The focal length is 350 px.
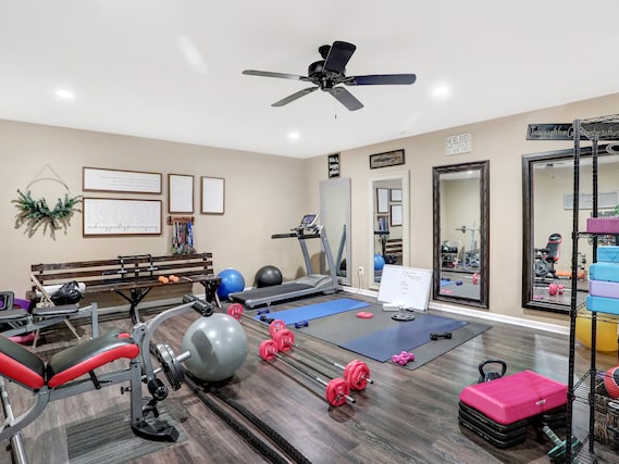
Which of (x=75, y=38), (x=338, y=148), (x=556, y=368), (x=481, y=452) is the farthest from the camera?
(x=338, y=148)

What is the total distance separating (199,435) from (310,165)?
571cm

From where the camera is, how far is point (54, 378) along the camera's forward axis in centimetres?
188

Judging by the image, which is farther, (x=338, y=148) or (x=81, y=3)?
(x=338, y=148)

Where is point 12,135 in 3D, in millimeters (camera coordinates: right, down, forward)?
(-3709, -1210, 4433)

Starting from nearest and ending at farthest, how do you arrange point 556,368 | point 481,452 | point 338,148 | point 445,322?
point 481,452
point 556,368
point 445,322
point 338,148

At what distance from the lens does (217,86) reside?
339 centimetres

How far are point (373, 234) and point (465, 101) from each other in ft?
9.11

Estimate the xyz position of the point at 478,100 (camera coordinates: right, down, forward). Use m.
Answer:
(1.84, -1.43, 3.81)

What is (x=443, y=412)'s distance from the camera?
94.2 inches

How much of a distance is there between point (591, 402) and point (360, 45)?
8.75 ft

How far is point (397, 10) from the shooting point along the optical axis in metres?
2.20

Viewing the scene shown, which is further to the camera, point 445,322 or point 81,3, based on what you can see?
point 445,322

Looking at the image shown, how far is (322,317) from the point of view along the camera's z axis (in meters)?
4.73

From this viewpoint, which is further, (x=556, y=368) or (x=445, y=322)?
(x=445, y=322)

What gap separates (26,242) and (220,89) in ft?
10.9

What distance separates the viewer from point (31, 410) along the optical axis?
1.81m

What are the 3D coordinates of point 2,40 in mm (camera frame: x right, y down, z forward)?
(-2191, -1368, 2536)

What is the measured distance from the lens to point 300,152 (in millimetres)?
6705

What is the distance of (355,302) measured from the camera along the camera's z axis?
5.56m

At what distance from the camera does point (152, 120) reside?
14.6 feet

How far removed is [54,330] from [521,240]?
19.1ft

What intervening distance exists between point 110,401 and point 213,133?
145 inches
